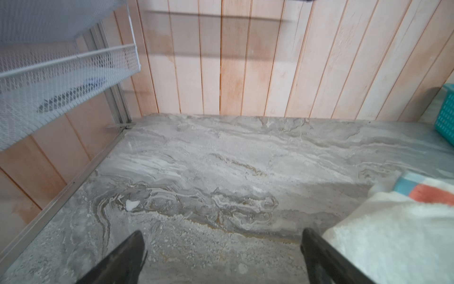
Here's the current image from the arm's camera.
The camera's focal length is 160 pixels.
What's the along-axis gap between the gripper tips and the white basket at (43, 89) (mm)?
131
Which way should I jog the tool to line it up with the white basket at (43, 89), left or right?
left
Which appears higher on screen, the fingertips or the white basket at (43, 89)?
the white basket at (43, 89)
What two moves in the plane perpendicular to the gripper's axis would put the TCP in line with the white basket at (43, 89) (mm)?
left: 203, up: 61
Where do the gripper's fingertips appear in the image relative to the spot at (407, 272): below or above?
above
